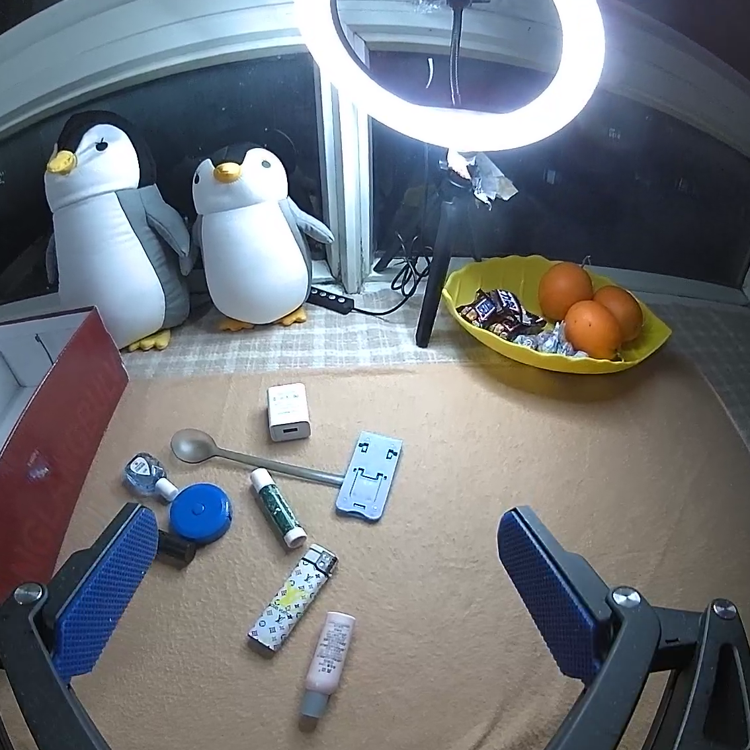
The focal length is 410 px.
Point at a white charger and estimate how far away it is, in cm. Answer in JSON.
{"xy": [285, 400], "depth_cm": 36.5}
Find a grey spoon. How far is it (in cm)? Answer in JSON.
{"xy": [190, 445], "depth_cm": 34.8}
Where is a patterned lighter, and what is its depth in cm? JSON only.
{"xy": [270, 630], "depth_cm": 23.3}
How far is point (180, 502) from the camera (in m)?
0.304
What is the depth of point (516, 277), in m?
0.488
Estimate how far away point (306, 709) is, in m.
0.188
